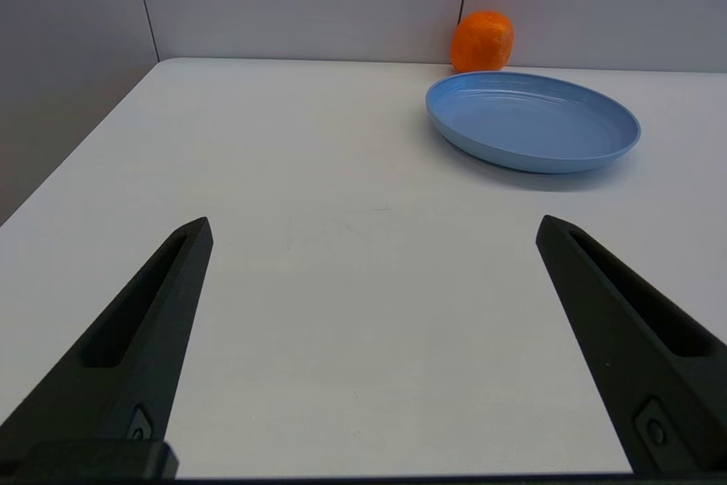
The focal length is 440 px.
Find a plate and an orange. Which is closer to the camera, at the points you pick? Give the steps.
Plate: at (534, 123), depth ≈ 44.7 cm
Orange: at (483, 39), depth ≈ 50.6 cm
Compare the depths: 44.7 < 50.6
Answer: plate
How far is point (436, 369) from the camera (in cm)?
22.9
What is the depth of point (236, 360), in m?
0.230
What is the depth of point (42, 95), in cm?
61.8
